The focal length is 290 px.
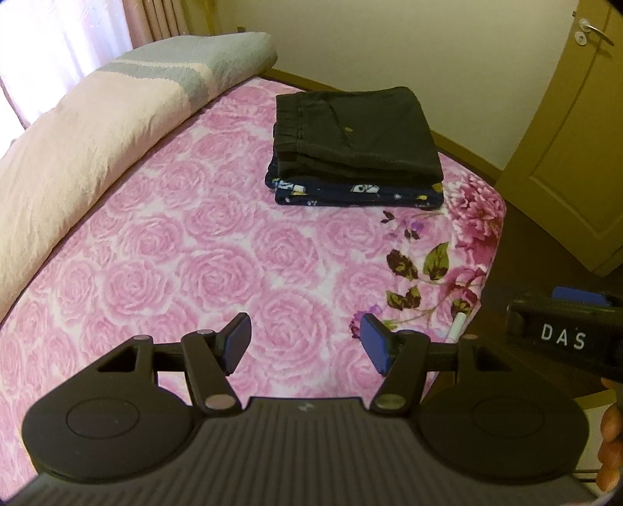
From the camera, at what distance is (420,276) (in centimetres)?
44.9

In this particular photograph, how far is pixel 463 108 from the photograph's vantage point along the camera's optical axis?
1145mm

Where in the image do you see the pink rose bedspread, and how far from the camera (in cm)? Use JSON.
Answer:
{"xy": [203, 257], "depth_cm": 48.2}

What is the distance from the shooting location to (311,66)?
61.26 inches

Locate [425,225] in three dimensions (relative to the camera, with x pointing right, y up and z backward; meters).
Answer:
(0.217, 0.042, -0.495)

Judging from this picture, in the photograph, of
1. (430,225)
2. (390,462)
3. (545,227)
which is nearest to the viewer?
(390,462)

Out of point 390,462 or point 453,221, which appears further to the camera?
point 453,221

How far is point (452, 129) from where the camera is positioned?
127.7 centimetres

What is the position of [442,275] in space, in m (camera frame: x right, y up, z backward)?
(0.227, -0.045, -0.446)

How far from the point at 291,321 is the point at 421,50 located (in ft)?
4.435

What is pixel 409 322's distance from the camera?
411 millimetres

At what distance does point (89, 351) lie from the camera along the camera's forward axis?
0.391m

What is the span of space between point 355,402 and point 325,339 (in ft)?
1.172

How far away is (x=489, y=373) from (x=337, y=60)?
1.754 m

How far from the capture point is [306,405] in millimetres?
60

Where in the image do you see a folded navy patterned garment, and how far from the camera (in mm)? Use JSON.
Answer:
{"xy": [358, 193], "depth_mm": 494}

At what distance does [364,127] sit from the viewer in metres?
0.482

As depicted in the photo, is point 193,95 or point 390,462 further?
point 193,95

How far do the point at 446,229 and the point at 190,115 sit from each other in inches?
26.73
